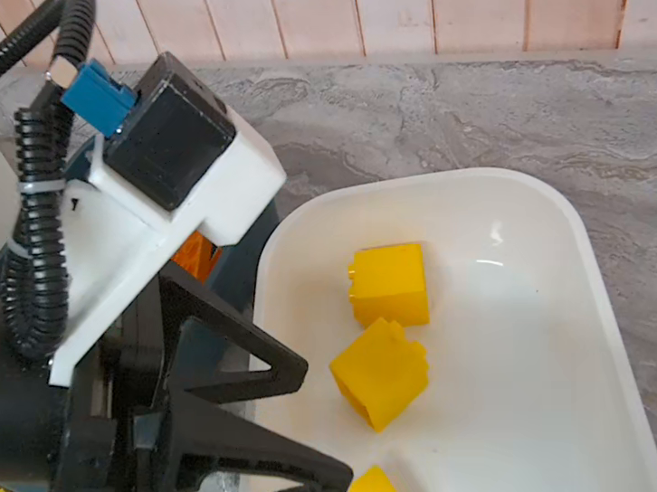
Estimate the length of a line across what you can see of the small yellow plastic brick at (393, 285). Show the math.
Actual size ≈ 4.2 cm
Edge pixels: (349, 291), (425, 282)
Size in the image = sqrt((425 - 349)^2 + (291 - 282)^2) = 77 px
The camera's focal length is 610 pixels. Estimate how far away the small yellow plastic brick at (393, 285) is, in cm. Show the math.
Depth = focal length * actual size / size in the image = 610 * 4.2 / 77 = 33.3 cm
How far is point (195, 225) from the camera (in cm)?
16.5
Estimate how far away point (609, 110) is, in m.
0.409
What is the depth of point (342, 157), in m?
0.458
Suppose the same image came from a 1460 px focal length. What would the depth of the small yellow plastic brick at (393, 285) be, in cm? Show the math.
Depth = focal length * actual size / size in the image = 1460 * 4.2 / 77 = 79.6 cm
